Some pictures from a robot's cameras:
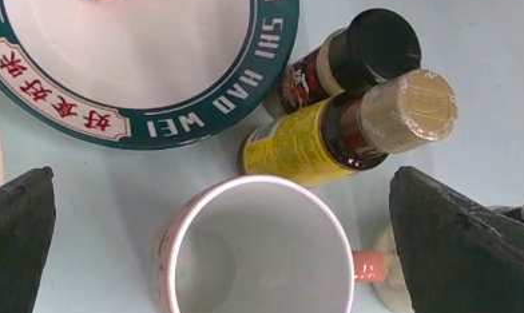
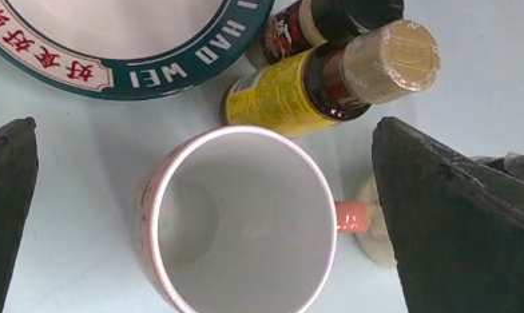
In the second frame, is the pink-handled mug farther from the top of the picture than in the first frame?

No

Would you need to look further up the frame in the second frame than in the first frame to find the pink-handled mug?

Yes

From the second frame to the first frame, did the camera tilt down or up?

Up

